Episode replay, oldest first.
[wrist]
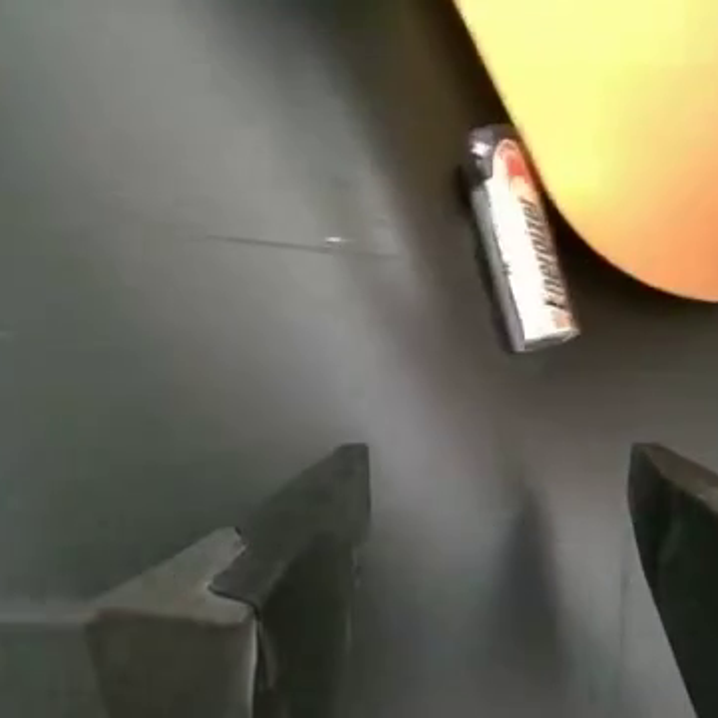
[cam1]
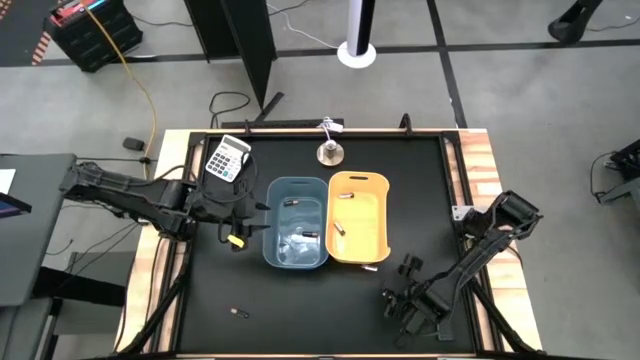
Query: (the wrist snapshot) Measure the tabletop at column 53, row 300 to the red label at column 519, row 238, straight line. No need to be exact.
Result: 10 cm
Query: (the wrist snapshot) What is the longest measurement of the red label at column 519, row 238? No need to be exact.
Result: 5 cm
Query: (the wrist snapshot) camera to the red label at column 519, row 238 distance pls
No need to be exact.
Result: 14 cm
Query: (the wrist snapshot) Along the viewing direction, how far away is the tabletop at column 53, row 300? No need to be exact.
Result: 14 cm
